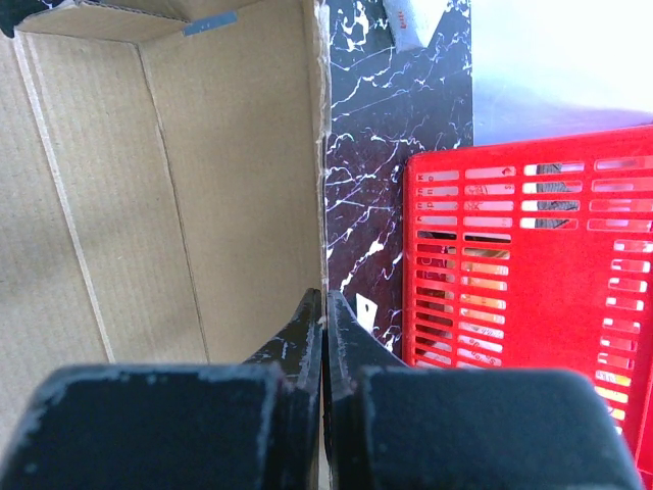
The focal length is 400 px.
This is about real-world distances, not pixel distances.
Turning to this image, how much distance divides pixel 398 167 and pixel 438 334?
0.18 metres

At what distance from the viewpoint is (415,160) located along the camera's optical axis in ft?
1.30

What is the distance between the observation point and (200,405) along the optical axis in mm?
33

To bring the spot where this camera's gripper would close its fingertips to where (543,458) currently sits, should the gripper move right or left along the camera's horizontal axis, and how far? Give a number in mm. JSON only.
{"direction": "right", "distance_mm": 18}

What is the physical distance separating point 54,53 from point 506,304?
0.36 m

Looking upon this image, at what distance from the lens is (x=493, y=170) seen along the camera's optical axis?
35.1 centimetres

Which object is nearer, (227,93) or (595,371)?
(227,93)

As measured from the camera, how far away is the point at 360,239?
1.167 feet

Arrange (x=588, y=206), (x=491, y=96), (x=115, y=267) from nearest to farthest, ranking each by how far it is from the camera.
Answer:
(x=115, y=267)
(x=588, y=206)
(x=491, y=96)

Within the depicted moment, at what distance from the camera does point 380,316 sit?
0.41 m

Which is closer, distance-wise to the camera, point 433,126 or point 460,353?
point 460,353

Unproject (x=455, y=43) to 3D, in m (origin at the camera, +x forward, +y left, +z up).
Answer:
(0.506, -0.160, 0.263)

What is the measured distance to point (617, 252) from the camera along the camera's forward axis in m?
0.30

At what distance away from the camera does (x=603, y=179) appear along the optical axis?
29.9cm

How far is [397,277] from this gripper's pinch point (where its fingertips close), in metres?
0.29

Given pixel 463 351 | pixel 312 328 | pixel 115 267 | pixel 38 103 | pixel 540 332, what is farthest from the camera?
pixel 463 351

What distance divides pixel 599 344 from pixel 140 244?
13.66 inches

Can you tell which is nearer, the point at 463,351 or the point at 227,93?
the point at 227,93

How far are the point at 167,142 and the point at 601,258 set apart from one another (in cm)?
32.0

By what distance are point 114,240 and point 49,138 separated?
49mm

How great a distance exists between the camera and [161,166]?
0.629 ft

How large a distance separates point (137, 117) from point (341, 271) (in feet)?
0.65

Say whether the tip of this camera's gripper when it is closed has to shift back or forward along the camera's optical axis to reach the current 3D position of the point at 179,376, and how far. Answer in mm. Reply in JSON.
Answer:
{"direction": "back", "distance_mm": 115}

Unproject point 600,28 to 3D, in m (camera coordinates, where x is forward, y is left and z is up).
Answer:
(0.481, -0.329, 0.269)

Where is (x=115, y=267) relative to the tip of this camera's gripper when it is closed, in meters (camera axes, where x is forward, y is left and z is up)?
(0.033, 0.097, 0.011)

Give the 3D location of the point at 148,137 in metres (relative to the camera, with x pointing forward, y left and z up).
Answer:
(0.185, 0.085, 0.052)

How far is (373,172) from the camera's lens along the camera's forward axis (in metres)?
0.36
